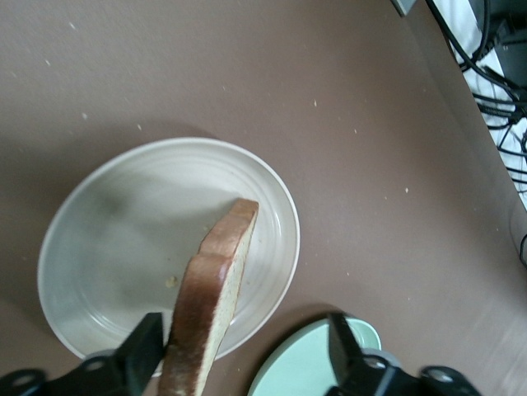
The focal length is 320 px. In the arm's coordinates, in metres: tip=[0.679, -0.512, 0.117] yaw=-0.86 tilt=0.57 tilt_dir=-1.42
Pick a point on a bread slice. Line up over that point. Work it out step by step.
Bread slice: pixel (206, 304)
Going straight down, the gripper lands at: (184, 231)
Offset right in the image ≈ -0.023 m (measured parallel to the ground, though from here the point appears right of the landing spot)
Offset up in the image ≈ 0.032 m (measured parallel to the ground, though from here the point appears below the landing spot)
Image right, in the arm's axes = (cos(yaw), sin(yaw)) = (cos(-0.86), sin(-0.86)) = (0.652, -0.758)
Image up, in the arm's axes = (-sin(yaw), cos(yaw)) = (0.758, 0.652)
Move = offset right × image right + offset up × image up = -0.023 × (0.652, -0.758) + 0.032 × (0.758, 0.652) = (0.009, 0.038) m
Goal = tip + move = (0.679, -0.512) + (0.009, 0.038) = (0.688, -0.474) m
Length of the move = √(0.009² + 0.038²) = 0.039 m
Lined up to begin with (within 0.02 m)? 0.039 ≥ 0.02, so no
